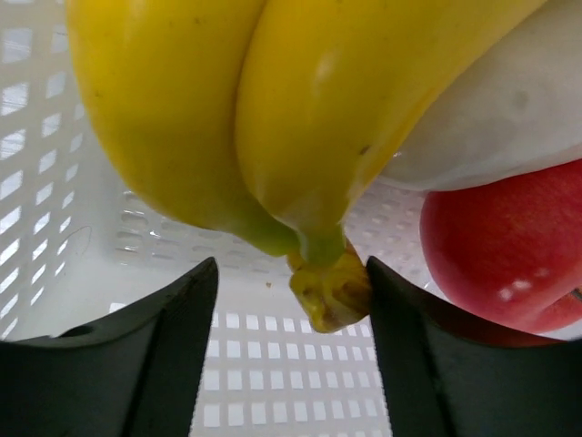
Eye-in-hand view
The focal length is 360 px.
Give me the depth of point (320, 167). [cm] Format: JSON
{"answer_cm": 8.3}
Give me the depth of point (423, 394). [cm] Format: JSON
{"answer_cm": 8.1}
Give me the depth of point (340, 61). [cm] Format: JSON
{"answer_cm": 6.6}
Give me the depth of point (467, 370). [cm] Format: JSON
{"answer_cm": 6.0}
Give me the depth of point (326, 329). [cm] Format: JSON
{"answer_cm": 12.5}
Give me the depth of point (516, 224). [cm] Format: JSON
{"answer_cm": 12.7}
